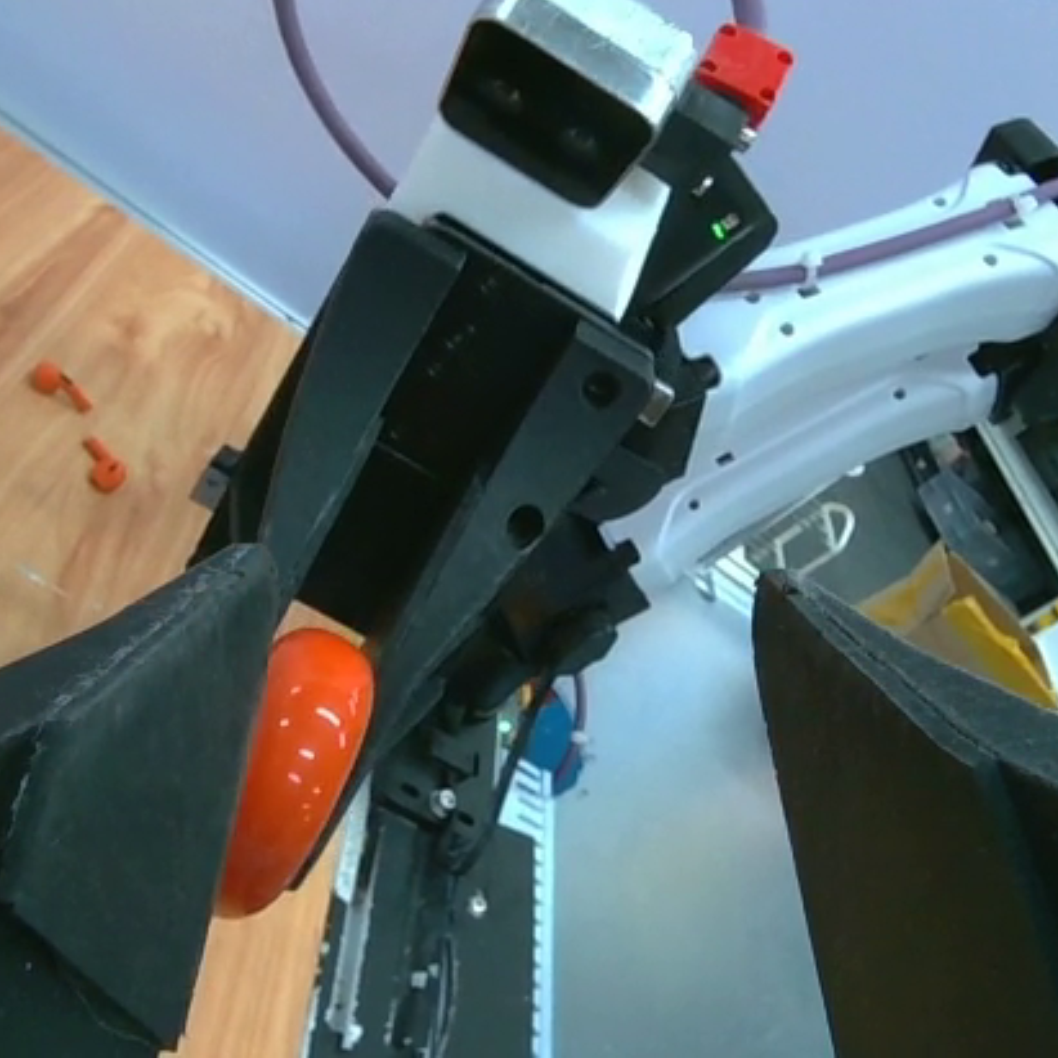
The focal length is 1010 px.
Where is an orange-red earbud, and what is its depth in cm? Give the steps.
Pixel: (320, 673)
Endpoints: (272, 901), (331, 634)
Apparent span = √((331 - 272)² + (901 - 634)²) = 273 px
Physical span ≈ 4.4 cm
Distance = focal length × physical span / apparent span = 1010 × 4.4 / 273 = 16.3 cm
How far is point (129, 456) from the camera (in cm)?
52.5
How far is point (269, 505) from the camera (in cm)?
19.8
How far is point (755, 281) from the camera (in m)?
0.381
